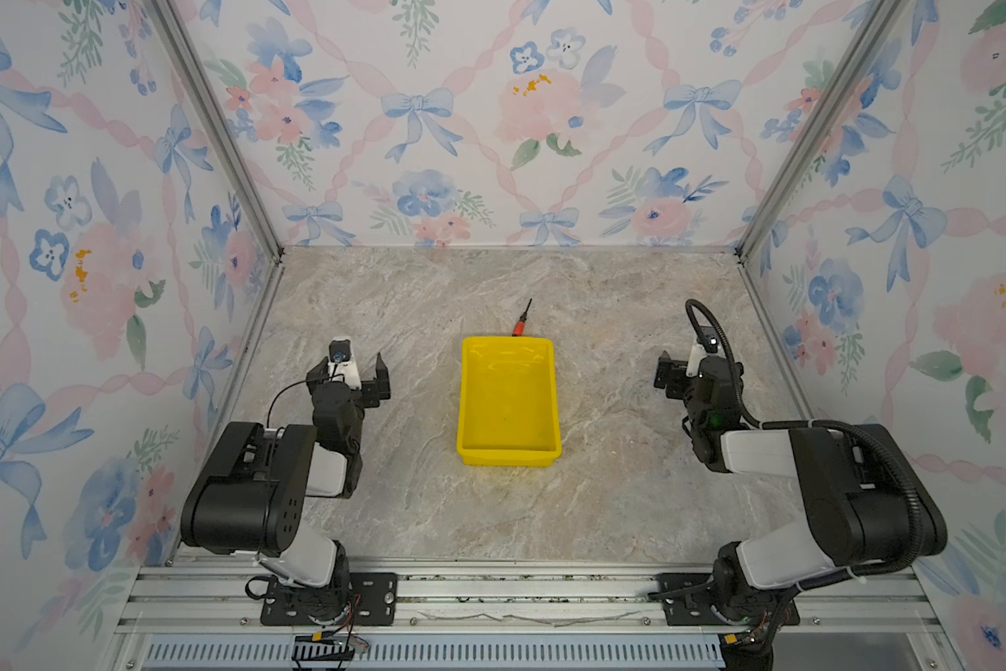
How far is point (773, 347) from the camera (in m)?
1.064
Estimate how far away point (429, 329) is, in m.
1.077
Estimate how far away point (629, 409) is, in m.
0.960
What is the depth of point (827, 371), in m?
0.981
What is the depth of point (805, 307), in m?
1.045
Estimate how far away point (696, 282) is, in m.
1.161
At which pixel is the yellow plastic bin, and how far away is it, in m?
(508, 410), 0.955 m
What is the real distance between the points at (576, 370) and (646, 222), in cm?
43.2
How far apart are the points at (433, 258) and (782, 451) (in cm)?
84.1
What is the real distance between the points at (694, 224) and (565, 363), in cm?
50.3
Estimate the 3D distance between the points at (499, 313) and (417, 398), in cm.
26.9
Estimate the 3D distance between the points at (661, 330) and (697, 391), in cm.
33.1
